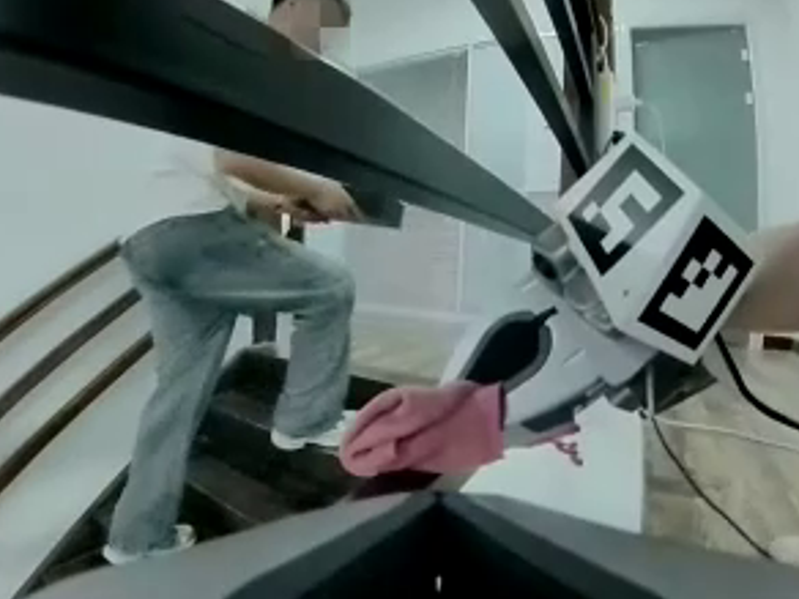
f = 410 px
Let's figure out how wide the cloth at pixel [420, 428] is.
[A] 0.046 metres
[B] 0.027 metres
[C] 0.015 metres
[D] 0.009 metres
A
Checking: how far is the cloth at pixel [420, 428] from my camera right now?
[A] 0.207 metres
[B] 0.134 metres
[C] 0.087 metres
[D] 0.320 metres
A
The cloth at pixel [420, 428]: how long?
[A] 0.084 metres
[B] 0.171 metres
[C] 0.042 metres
A
